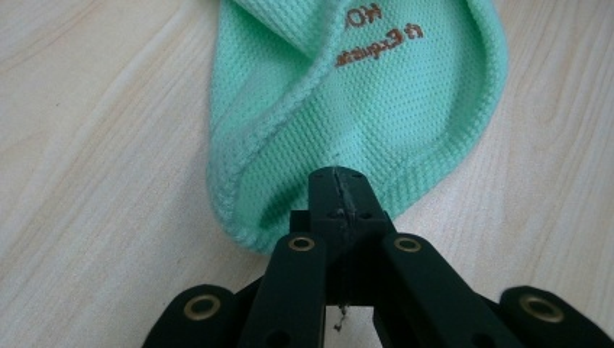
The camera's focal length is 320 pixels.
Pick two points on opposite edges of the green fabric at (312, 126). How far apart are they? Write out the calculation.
True span ~ 10.9 cm
Edge pixels: (210, 126), (485, 126)
Span in pixels = 485 - 210 = 275 px
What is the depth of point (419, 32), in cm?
13.7
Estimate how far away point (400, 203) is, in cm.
10.2
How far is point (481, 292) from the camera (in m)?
0.114
